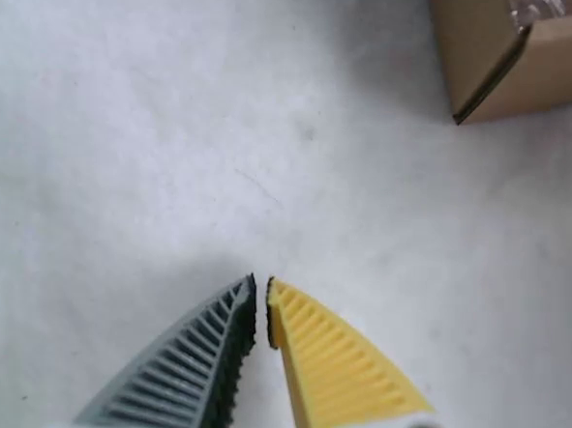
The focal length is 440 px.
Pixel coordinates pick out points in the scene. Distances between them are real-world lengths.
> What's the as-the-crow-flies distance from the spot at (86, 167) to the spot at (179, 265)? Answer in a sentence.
The segment joining the spot at (86, 167) and the spot at (179, 265) has a length of 6.1 cm.
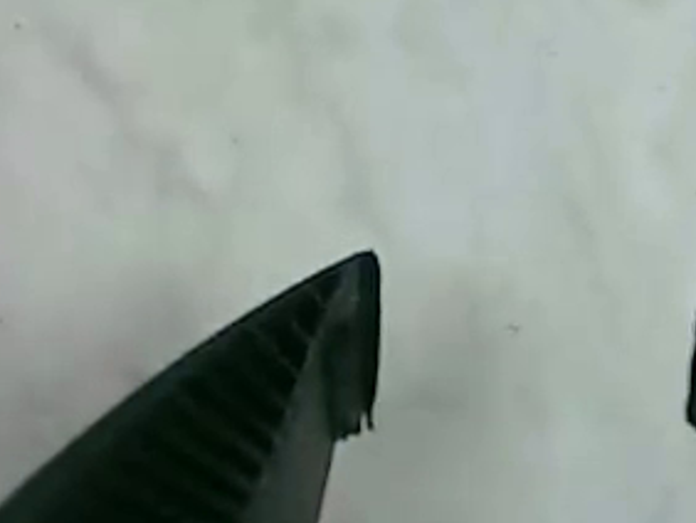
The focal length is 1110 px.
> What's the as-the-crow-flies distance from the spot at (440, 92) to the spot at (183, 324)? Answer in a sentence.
The segment joining the spot at (440, 92) and the spot at (183, 324) has a length of 5.7 cm.
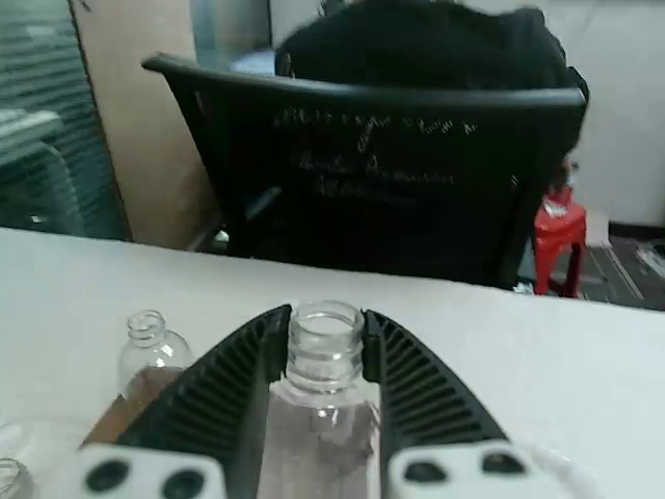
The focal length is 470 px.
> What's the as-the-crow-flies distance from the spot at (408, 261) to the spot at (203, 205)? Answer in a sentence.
The segment joining the spot at (408, 261) and the spot at (203, 205) has a length of 102.2 cm.
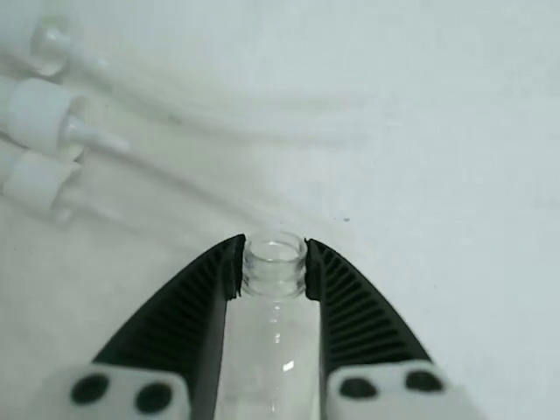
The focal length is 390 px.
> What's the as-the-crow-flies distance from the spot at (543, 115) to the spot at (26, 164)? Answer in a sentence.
The segment joining the spot at (543, 115) and the spot at (26, 164) has a length of 18.3 cm.
